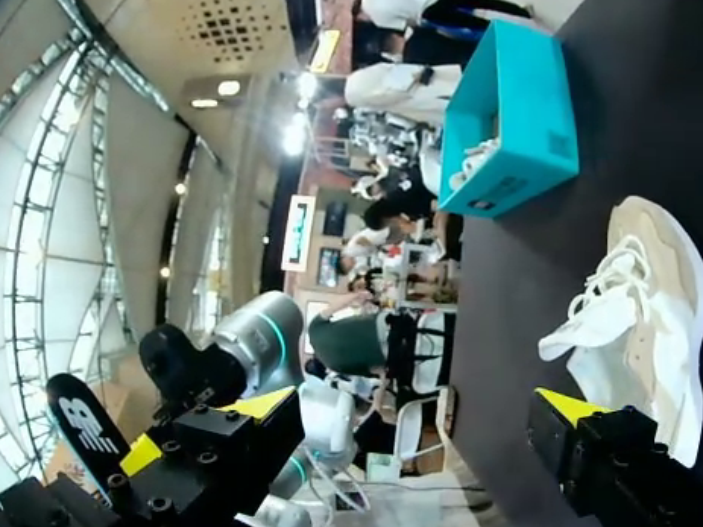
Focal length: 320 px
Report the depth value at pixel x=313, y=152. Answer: 575.0 centimetres
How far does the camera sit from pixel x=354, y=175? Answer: 591.1 centimetres
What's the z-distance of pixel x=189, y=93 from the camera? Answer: 495.1 centimetres
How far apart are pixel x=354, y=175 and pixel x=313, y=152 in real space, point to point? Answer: 90.1 centimetres
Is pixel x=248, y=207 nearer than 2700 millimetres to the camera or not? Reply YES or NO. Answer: NO
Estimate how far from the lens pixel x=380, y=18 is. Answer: 189.3 centimetres
